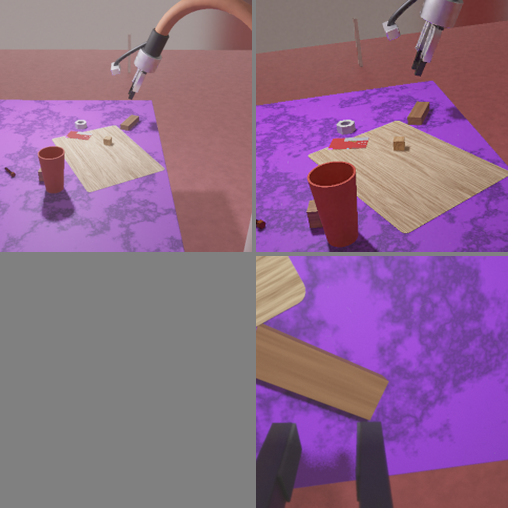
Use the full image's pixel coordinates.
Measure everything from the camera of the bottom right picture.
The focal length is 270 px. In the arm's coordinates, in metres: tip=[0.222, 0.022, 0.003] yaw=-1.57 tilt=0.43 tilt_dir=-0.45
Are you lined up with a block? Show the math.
Block: at (313, 372)
Spot straight below the gripper: (320, 375)
Error right in the image ≈ -0.005 m
Error up in the image ≈ 0.003 m
Image right, in the arm's axes = (cos(yaw), sin(yaw)) = (cos(-1.57), sin(-1.57)) = (0.001, -1.000)
Image up, in the arm's axes = (-sin(yaw), cos(yaw)) = (1.000, 0.001)
Move = error right × image right + error up × image up = -0.005 × (0.001, -1.000) + 0.003 × (1.000, 0.001) = (0.003, 0.005) m
New position = tip + move = (0.222, 0.022) + (0.003, 0.005) = (0.225, 0.027) m
Distance to move = √(0.003² + 0.005²) = 0.006 m
Lined up (within 0.02 m)? 0.006 < 0.02, so yes
